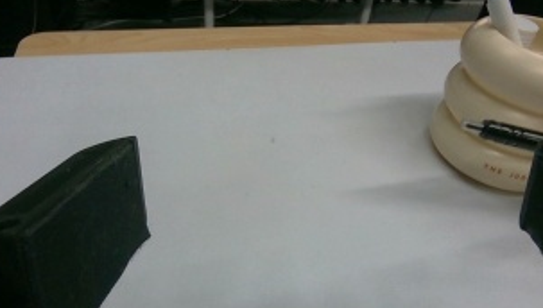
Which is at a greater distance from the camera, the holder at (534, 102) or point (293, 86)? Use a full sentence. Looking at the holder at (534, 102) and point (293, 86), the one further back is point (293, 86).
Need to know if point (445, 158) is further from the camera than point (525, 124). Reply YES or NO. YES
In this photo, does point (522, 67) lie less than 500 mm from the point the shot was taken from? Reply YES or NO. YES
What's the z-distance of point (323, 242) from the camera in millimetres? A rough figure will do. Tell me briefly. Measured from the camera, point (323, 242) is 225 mm away.
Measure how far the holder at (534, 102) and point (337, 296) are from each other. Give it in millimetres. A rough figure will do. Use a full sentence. The actual distance between the holder at (534, 102) and point (337, 296) is close to 160 mm.
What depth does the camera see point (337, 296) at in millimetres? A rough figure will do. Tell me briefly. The range from the camera to point (337, 296) is 201 mm.
